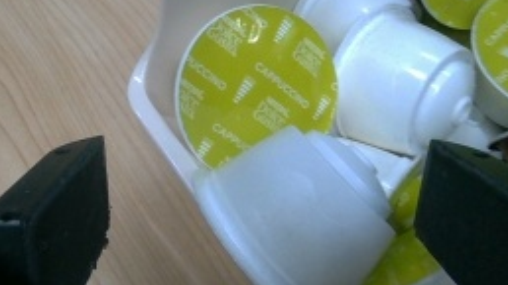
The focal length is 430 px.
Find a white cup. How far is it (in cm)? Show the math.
Position in the image: (294, 205)
Edge pixels: (242, 154), (364, 276)
Apparent span = √((364 − 242)² + (276 − 154)²) = 173 px
Physical span ≈ 4.1 cm
Distance = focal length × physical span / apparent span = 430 × 4.1 / 173 = 10.2 cm
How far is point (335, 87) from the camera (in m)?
0.14
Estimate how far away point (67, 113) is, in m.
0.19
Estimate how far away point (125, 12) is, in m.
0.23
